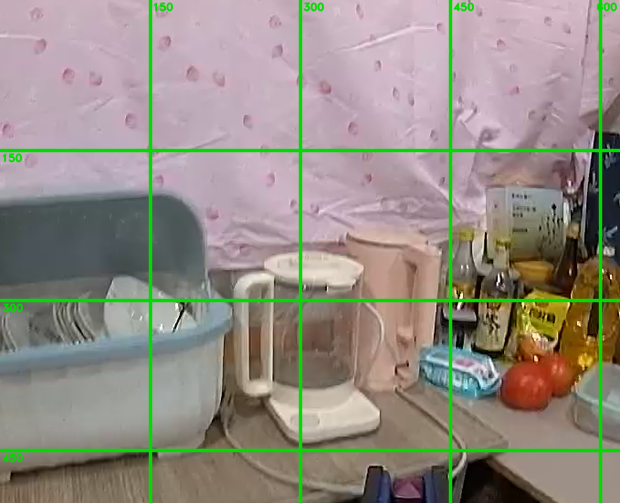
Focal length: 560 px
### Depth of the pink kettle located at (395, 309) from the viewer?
85.6 centimeters.

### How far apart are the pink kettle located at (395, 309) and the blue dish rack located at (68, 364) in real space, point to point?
Just about 49.4 centimeters.

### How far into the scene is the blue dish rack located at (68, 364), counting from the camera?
About 56.3 centimeters.

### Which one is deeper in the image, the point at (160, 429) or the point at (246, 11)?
The point at (246, 11) is further away.

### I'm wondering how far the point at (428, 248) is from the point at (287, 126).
Around 31.0 centimeters, point to point.

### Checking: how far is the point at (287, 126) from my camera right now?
92.0 centimeters from the camera.

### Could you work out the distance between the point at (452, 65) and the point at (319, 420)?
It's about 72.3 centimeters.

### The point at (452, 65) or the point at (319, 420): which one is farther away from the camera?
That's the point at (452, 65).

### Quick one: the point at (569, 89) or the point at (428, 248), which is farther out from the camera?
I think the point at (569, 89).

